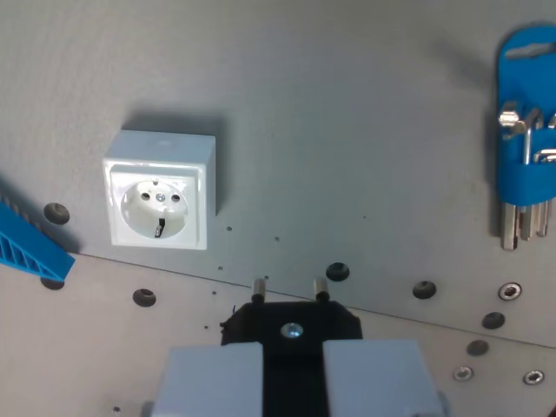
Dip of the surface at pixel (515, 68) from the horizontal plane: 8 deg
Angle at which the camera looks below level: 62 deg
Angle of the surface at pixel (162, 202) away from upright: 85 deg
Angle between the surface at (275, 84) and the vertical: 90 deg
